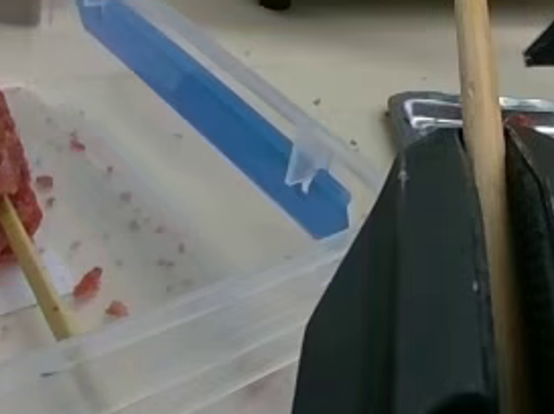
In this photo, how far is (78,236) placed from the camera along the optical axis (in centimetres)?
28.3

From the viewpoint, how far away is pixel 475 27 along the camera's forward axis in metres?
0.115

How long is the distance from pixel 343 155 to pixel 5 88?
0.177 metres

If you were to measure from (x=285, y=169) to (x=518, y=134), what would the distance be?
16.6 centimetres

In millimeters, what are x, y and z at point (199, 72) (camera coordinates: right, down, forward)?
(-26, -47, 281)

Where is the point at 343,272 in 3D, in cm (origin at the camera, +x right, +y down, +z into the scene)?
(0.6, 0.6, 7.3)

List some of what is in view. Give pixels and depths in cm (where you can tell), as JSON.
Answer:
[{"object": "clear box", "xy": [216, 106]}, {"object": "wooden skewer", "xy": [471, 31], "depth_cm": 11.4}]

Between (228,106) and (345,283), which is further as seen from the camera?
(228,106)

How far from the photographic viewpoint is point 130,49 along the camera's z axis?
1.016 ft

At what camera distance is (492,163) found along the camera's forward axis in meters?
0.087

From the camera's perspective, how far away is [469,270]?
0.067 m

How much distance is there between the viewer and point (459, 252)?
0.225ft

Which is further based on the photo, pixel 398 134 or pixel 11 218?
pixel 398 134

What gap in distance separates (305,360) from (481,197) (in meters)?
0.028

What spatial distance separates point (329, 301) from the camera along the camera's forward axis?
0.234 ft

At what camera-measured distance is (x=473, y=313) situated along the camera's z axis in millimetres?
64
